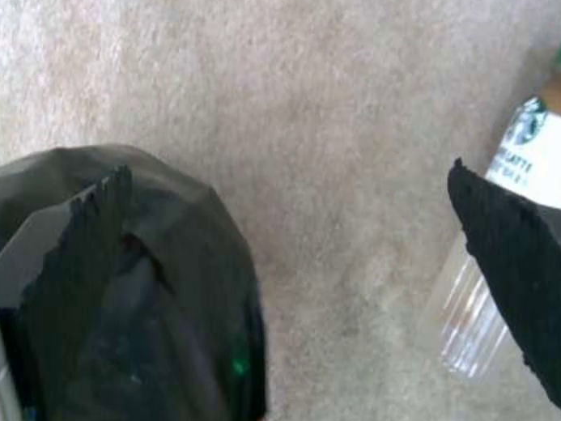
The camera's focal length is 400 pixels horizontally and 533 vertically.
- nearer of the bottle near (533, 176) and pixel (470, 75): The bottle near (533, 176)
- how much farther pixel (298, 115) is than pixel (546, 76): 68 mm
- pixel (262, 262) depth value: 360 mm
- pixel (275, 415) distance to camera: 366 mm
